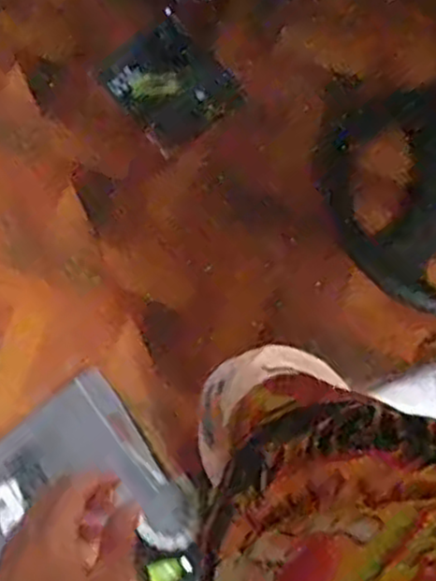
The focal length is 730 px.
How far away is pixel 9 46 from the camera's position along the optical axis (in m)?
1.45

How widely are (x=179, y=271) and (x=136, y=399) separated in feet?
0.86

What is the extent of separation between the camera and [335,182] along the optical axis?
5.015 ft

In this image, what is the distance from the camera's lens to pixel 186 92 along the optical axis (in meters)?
1.52

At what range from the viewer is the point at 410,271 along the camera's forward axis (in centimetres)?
152.0

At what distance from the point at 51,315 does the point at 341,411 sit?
83.0 cm

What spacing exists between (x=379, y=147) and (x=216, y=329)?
0.49 meters

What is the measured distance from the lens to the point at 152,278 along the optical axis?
144.7 centimetres

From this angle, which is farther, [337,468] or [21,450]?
[21,450]

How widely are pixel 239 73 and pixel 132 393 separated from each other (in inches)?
27.69

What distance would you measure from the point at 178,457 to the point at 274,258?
0.42 metres

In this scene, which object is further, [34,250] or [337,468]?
[34,250]

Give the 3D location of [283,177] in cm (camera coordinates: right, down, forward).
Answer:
(13.2, -24.0, 154.1)

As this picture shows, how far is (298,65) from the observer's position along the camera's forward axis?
1.49 m

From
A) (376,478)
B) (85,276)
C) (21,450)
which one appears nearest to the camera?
(376,478)

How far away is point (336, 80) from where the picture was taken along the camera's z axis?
1491 mm

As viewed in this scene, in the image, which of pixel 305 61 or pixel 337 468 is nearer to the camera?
pixel 337 468

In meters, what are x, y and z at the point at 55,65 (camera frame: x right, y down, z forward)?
(-0.339, -0.473, 1.464)

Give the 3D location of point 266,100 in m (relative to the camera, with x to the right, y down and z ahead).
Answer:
(0.097, -0.393, 1.495)

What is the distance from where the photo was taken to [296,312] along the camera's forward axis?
146.2 cm

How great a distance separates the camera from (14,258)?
1.38 m

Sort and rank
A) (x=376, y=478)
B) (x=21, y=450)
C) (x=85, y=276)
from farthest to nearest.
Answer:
(x=85, y=276), (x=21, y=450), (x=376, y=478)

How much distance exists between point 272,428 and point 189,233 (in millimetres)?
822
